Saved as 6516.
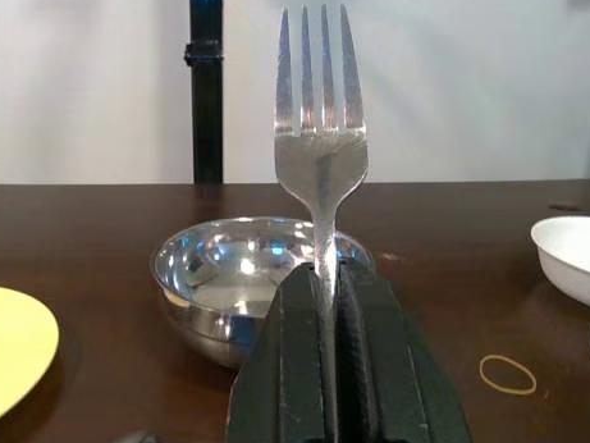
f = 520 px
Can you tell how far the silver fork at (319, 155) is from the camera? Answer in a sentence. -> In this image, the depth of the silver fork at (319, 155) is roughly 4.8 inches.
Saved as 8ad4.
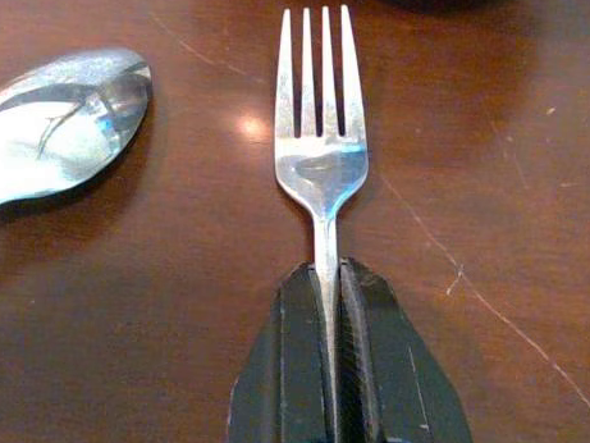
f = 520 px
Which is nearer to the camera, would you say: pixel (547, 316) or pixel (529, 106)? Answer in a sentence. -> Pixel (547, 316) and pixel (529, 106) differ in depth, and the closer of them is pixel (547, 316).
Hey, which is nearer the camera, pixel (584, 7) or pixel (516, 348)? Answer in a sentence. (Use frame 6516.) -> From the camera's viewpoint, the closer of pixel (584, 7) and pixel (516, 348) is pixel (516, 348).
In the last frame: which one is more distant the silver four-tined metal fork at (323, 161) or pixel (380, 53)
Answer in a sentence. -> Checking the silver four-tined metal fork at (323, 161) against pixel (380, 53), the farther from the camera turns out to be pixel (380, 53).
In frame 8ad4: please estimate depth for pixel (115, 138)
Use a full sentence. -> The distance from the camera to pixel (115, 138) comes out to 4.8 inches.
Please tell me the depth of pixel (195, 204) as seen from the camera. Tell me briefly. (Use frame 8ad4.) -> Pixel (195, 204) appears at a camera distance of 4.8 inches.
